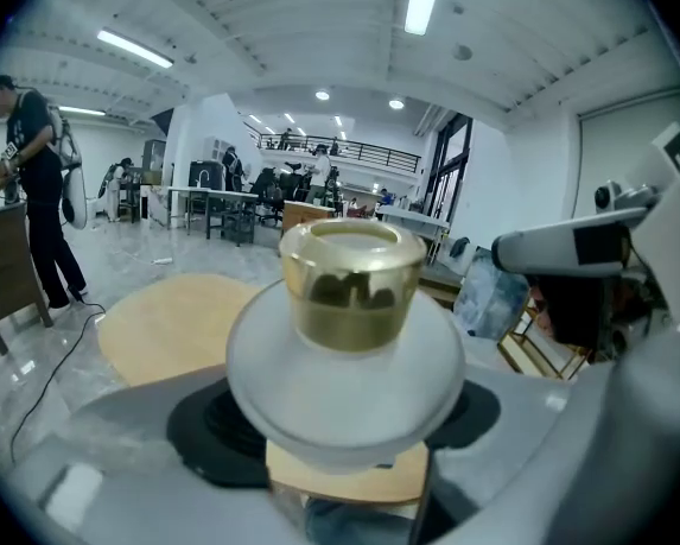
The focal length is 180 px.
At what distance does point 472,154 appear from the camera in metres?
2.526

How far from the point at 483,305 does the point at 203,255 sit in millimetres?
2972

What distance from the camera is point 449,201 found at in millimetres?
3843

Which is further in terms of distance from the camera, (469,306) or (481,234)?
(481,234)

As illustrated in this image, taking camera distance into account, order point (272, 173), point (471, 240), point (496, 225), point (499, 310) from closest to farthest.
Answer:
point (499, 310), point (496, 225), point (471, 240), point (272, 173)

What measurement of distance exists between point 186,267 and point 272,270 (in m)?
0.904

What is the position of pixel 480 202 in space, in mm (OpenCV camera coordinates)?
(2208, -1080, 2295)

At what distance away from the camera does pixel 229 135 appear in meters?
3.603

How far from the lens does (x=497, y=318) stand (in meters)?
1.316

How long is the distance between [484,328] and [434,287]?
841 mm

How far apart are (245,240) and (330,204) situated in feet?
4.907

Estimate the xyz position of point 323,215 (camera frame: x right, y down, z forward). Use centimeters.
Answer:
(-19.4, -67.4, 204.0)

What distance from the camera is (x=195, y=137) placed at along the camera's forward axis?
8.168ft

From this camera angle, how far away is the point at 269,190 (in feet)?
9.524

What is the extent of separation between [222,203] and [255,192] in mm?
658

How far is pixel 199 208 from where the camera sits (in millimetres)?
2739

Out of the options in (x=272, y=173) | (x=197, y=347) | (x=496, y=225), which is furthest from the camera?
(x=272, y=173)

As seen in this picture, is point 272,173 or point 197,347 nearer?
point 197,347

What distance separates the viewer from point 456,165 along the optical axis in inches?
140.61

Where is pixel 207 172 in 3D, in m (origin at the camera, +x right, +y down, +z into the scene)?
(-2.404, -1.800, 2.507)

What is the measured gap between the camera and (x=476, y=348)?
4.118 ft

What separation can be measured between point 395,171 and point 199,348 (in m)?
7.235

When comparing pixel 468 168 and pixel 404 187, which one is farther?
pixel 404 187
